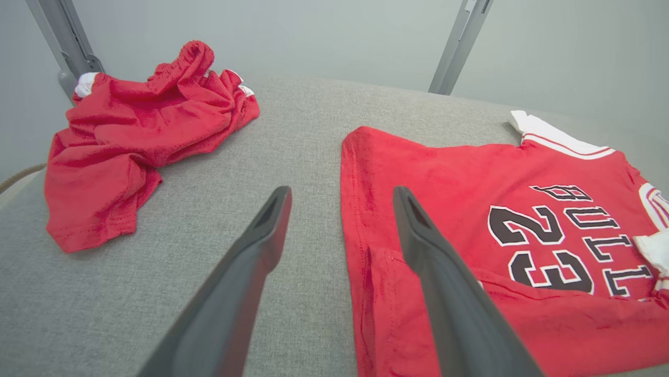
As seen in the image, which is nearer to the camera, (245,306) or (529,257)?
(245,306)

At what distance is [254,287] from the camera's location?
71mm

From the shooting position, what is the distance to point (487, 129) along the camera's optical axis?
0.373 meters

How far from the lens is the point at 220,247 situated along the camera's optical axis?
0.651ft

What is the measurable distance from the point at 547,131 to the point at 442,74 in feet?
1.468

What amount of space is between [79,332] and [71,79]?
725 millimetres

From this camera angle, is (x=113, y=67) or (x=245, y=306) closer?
(x=245, y=306)

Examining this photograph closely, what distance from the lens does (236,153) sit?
27.0cm

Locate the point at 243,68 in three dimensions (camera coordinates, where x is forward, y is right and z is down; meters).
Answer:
(0.720, -0.256, -0.317)

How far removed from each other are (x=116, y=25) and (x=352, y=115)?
2.398 ft

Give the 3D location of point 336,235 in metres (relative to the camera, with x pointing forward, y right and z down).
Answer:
(0.216, 0.002, 0.047)

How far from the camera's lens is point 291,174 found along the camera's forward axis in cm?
25.7

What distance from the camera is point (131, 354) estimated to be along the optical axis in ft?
0.494

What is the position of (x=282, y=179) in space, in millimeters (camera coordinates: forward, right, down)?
(251, -50, 0)

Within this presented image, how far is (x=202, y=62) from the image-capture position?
29.9 cm

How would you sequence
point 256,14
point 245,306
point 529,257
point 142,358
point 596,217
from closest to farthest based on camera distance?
point 245,306, point 142,358, point 529,257, point 596,217, point 256,14

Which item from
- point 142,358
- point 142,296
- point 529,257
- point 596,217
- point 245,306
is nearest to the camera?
point 245,306

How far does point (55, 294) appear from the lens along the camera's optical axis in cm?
16.3

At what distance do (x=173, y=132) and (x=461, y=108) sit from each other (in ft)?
1.360

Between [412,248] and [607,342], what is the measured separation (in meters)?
0.234

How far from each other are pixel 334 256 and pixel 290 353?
2.83 inches

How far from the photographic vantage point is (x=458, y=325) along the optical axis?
2.25 inches

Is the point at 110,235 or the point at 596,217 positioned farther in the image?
the point at 596,217
